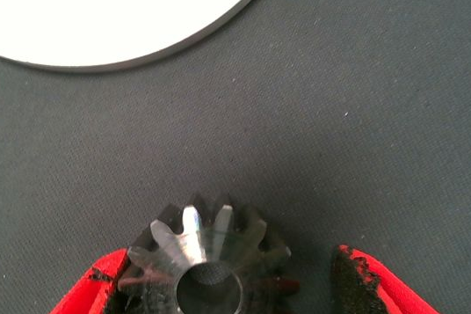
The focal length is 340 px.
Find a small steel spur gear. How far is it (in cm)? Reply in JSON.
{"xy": [206, 288], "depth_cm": 9.0}
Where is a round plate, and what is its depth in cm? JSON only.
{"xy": [83, 17], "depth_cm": 9.4}
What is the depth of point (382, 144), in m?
0.101
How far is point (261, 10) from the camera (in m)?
0.099
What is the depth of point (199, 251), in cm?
7.8
